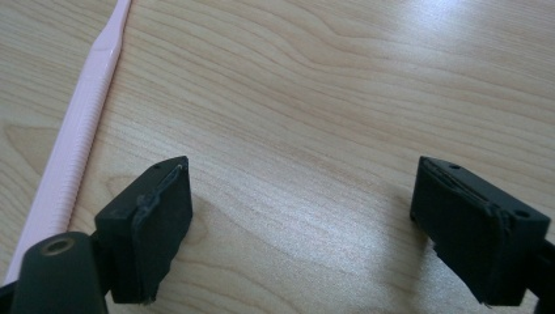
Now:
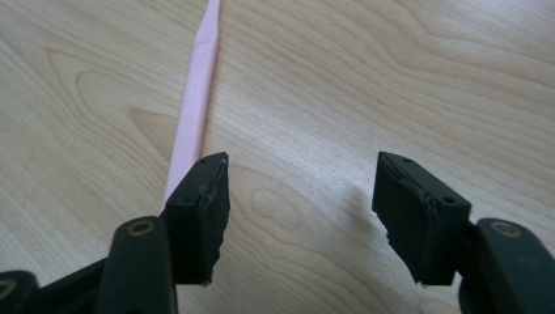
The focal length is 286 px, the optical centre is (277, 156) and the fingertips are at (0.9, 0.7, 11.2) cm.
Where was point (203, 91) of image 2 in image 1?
[96, 98]
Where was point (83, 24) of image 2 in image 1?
out of view
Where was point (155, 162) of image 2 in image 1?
[26, 182]
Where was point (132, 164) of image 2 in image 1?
out of view
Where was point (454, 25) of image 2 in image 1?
[361, 26]
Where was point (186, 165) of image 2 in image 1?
[61, 183]
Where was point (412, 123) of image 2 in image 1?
[329, 115]
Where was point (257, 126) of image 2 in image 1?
[157, 131]
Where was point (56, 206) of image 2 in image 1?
out of view
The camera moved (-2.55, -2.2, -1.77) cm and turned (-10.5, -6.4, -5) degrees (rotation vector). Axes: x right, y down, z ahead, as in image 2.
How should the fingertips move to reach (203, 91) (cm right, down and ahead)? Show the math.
Match in image 1: (96, 98)
Lens distortion: small
With the camera's turn undone = (96, 98) rotated by (10.5, 6.4, 5) degrees = (137, 32)
Parallax in x = 137 - 203 = -66 px
Pixels from centre = 137 - 277 = -140 px
Depth = (focal length * move right - pixels from centre * move ahead) / parallax = (286 * (-2.55) - (-140) * (-1.77)) / (-66) = (-729.3 - 247.8) / (-66) = -977.1 / (-66) = 14.8 cm
Right of the camera = (x - centre x) * depth / focal length = (203 - 277) * 14.8 / 286 = -3.8 cm
Down from the camera = (y - centre y) * depth / focal length = (91 - 156) * 14.8 / 286 = -3.4 cm
Offset = (right, down, depth) - fingertips = (-3.8, -3.4, 14.8) - (0.9, 0.7, 11.2) = (-4.7, -4.1, 3.6) cm
Between the fingers? no
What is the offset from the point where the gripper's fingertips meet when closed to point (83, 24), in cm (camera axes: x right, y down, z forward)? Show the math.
Match in image 1: out of view, so can't triangulate
Depth by eye ~ 17.0 cm
Right of the camera ~ -11.7 cm
Down from the camera ~ -8.0 cm
Offset = (right, down, depth) - fingertips = (-11.7, -8.0, 17.0) - (0.9, 0.7, 11.2) = (-12.6, -8.7, 5.8) cm
Between the fingers? no
